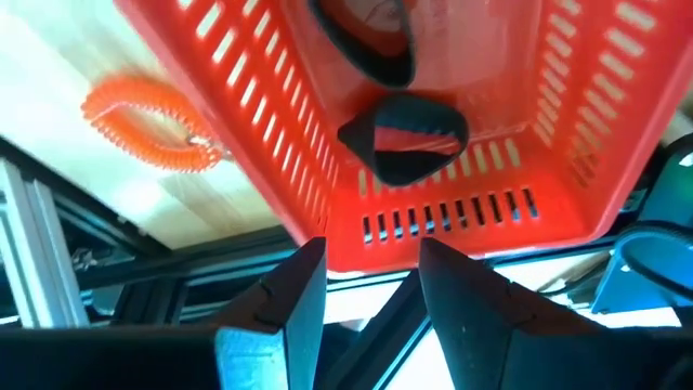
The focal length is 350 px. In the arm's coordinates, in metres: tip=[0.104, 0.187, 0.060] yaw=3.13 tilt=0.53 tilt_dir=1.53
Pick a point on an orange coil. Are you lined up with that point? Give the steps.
Orange coil: pixel (146, 128)
Going straight down, the gripper lands at: (374, 134)
Error right in the picture ≈ -0.104 m
Error up in the picture ≈ -0.011 m
Picture right, in the arm's axes = (cos(yaw), sin(yaw)) = (cos(3.13), sin(3.13)) = (-1.000, 0.012)
Picture up, in the arm's axes = (-sin(yaw), cos(yaw)) = (-0.012, -1.000)
Move = error right × picture right + error up × picture up = -0.104 × (-1.000, 0.012) + (-0.011) × (-0.012, -1.000) = (0.104, 0.010) m
Goal = tip + move = (0.104, 0.187) + (0.104, 0.010) = (0.208, 0.197) m
Distance to move = √(0.104² + 0.010²) = 0.104 m
Lined up (within 0.02 m)? 0.104 ≥ 0.02, so no
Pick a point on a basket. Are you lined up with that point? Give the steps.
Basket: pixel (501, 159)
Going straight down, the gripper lands at: (374, 134)
Error right in the picture ≈ 0.059 m
Error up in the picture ≈ -0.018 m
Picture right, in the arm's axes = (cos(yaw), sin(yaw)) = (cos(3.13), sin(3.13)) = (-1.000, 0.012)
Picture up, in the arm's axes = (-sin(yaw), cos(yaw)) = (-0.012, -1.000)
Move = error right × picture right + error up × picture up = 0.059 × (-1.000, 0.012) + (-0.018) × (-0.012, -1.000) = (-0.059, 0.019) m
Goal = tip + move = (0.104, 0.187) + (-0.059, 0.019) = (0.045, 0.206) m
Distance to move = √((-0.059)² + 0.019²) = 0.062 m
Lined up (within 0.02 m)? 0.062 ≥ 0.02, so no
